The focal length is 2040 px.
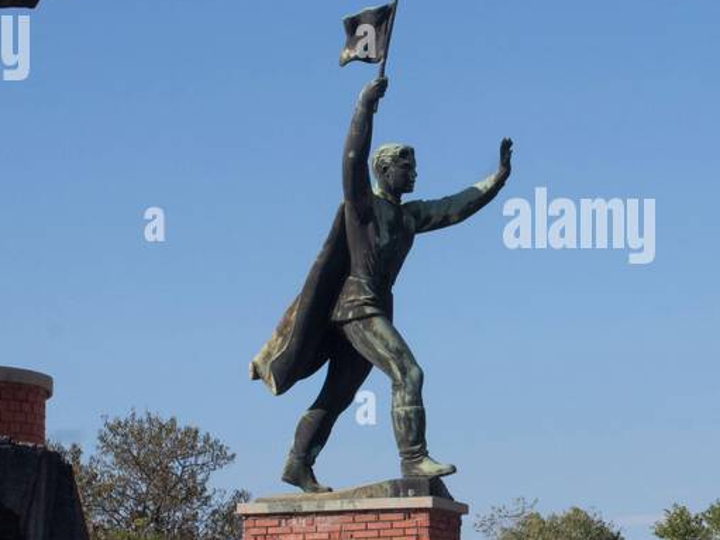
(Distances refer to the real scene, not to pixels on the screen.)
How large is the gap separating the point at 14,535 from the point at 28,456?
0.40m

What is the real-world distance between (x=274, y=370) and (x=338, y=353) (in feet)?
1.60

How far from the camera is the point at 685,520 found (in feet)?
222

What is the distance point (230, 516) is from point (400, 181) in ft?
91.3

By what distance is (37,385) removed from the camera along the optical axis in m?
12.2

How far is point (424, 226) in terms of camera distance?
49.2ft

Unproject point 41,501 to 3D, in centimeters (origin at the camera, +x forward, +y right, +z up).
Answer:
(1079, -164, -120)

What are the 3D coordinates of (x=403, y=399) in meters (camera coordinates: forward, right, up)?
(14.40, 0.31, -0.91)

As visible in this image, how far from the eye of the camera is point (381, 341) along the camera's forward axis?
14555 millimetres

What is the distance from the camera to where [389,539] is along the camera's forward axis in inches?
560

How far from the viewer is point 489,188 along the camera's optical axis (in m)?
15.1

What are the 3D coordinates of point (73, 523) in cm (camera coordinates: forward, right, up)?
(1121, -153, -137)

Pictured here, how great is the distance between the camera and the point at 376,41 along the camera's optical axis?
47.6 ft

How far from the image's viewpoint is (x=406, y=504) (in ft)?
46.6

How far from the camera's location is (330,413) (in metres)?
14.9
